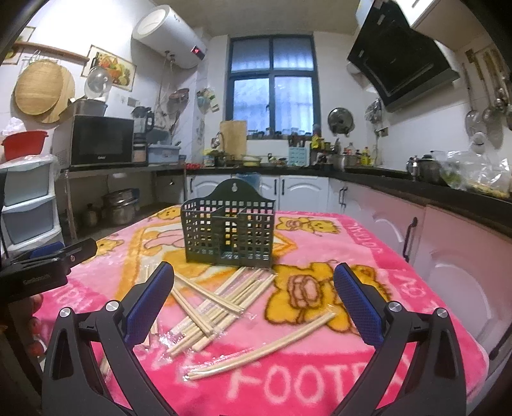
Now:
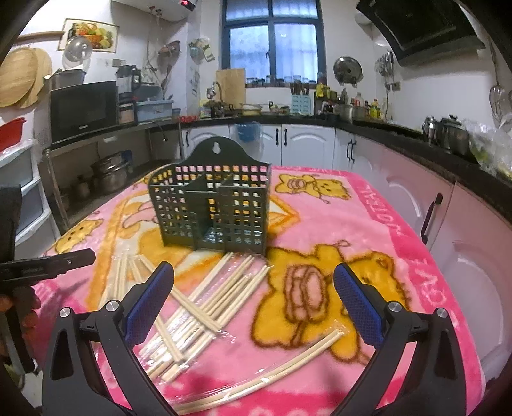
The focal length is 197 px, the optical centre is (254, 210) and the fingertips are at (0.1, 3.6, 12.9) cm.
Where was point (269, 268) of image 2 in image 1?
[275, 276]
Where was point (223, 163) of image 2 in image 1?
[239, 199]
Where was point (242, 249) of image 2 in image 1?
[253, 264]
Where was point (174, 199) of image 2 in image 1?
[201, 222]
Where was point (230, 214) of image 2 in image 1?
[246, 235]
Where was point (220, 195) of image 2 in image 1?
[239, 220]
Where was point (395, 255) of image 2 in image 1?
[377, 266]
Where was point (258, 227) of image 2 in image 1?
[266, 246]
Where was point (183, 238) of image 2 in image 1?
[204, 256]
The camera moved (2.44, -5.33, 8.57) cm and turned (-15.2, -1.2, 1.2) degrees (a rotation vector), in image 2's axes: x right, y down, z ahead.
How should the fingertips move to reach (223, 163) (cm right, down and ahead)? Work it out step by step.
Same point in image 1: (239, 199)
Lens distortion: small
With the camera's turn undone = (239, 199) rotated by (15.2, 1.2, -1.2) degrees = (242, 145)
Shift in x = 242 - 223 = 19 px
Pixels from centre = 242 - 254 = -12 px
Depth = (focal length * move right - pixels from centre * move ahead) / shift = (197 * 2.44 - (-12) * 8.57) / 19 = (480.68 - (-102.84)) / 19 = 583.52 / 19 = 30.7 cm
Right of the camera ~ -4.9 cm
Down from the camera ~ -7.6 cm
Offset = (right, down, depth) - fingertips = (-4.9, -7.6, 30.7) - (0.1, 3.6, 12.9) = (-5.0, -11.2, 17.8) cm
Between the fingers? no
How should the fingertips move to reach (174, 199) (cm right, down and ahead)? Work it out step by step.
Same point in image 1: (201, 222)
Lens distortion: too large to triangulate
Estimated depth ~ 26.3 cm
Right of the camera ~ -11.3 cm
Down from the camera ~ -1.5 cm
Offset = (right, down, depth) - fingertips = (-11.3, -1.5, 26.3) - (0.1, 3.6, 12.9) = (-11.4, -5.1, 13.4) cm
Between the fingers? no
